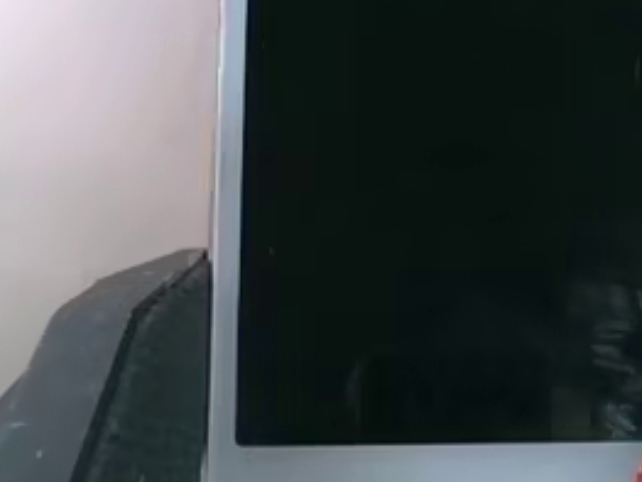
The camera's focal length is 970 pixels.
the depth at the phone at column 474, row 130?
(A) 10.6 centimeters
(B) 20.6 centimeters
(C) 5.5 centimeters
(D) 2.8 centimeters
(A) 10.6 centimeters
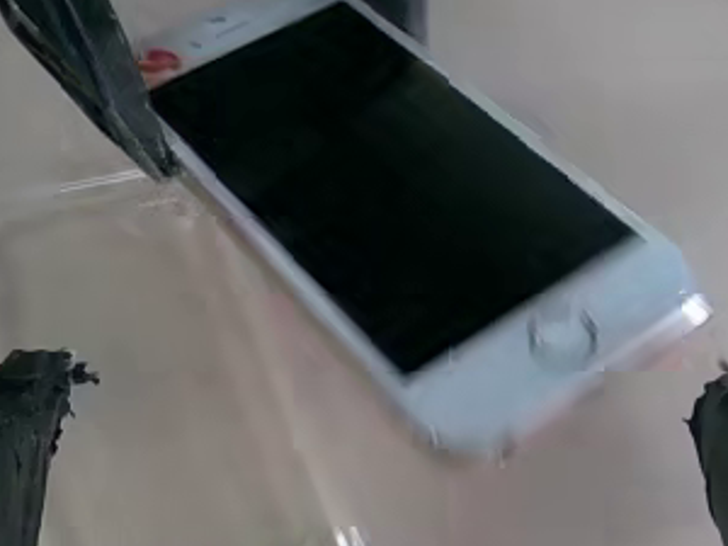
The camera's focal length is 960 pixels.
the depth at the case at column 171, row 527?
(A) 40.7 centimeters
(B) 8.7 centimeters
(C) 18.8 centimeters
(C) 18.8 centimeters
